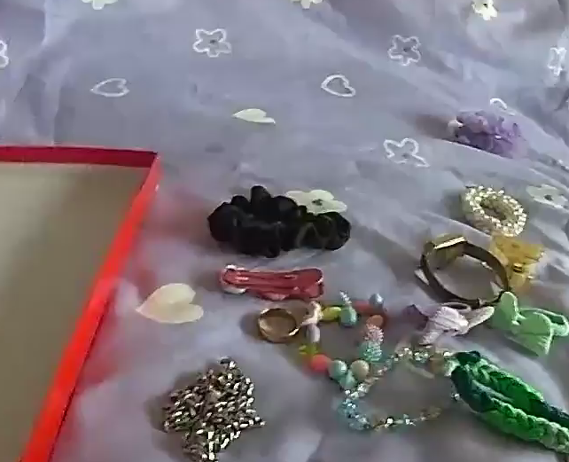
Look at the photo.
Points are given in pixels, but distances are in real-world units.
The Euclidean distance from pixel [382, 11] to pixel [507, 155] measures 9.6 inches.
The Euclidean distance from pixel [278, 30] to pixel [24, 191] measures 14.6 inches.
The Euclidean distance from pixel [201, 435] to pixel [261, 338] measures 2.9 inches.
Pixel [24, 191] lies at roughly 15.2 inches from the camera.
